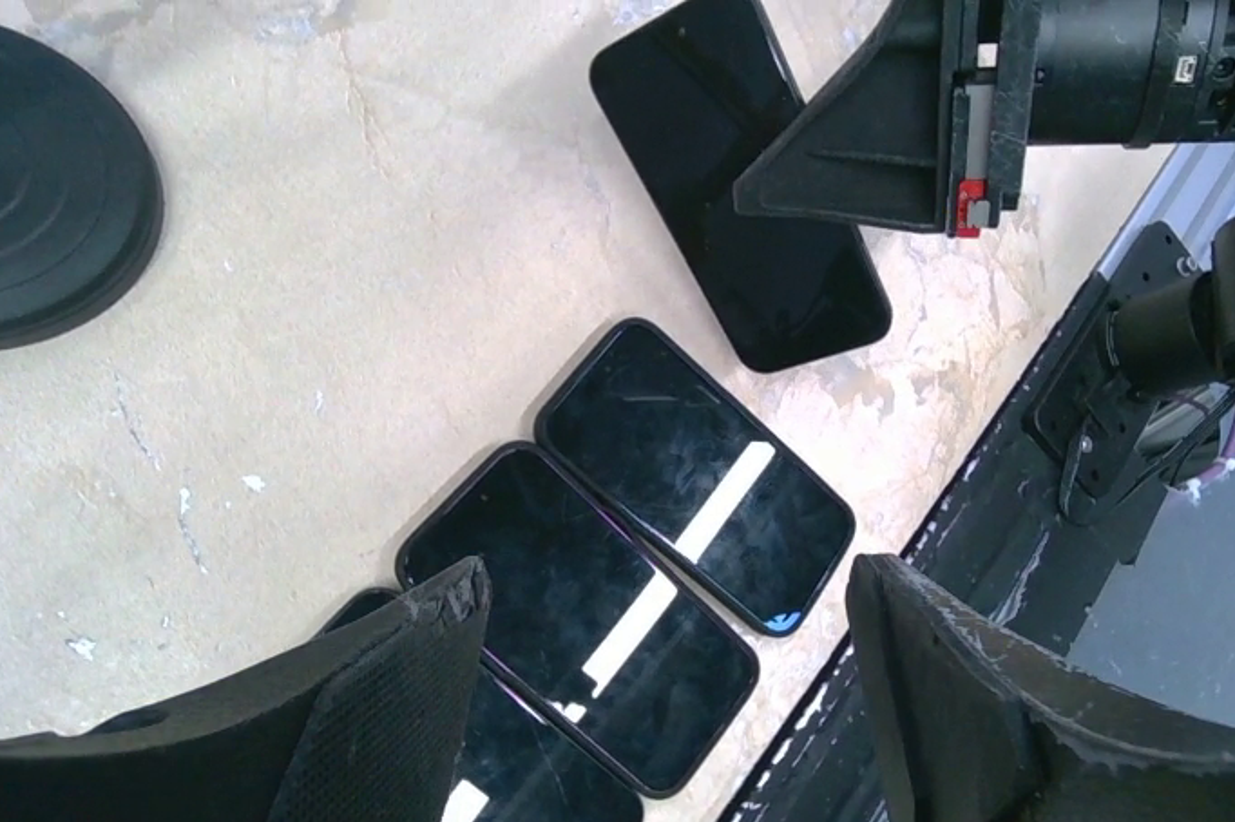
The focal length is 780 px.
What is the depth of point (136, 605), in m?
0.26
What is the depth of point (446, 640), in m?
0.12
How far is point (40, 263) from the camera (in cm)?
25.0
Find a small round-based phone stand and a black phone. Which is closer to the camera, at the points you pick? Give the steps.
Small round-based phone stand: pixel (55, 198), depth ≈ 25.3 cm
Black phone: pixel (609, 647), depth ≈ 31.6 cm
Compare the depths: 25.3 < 31.6
Closer: small round-based phone stand
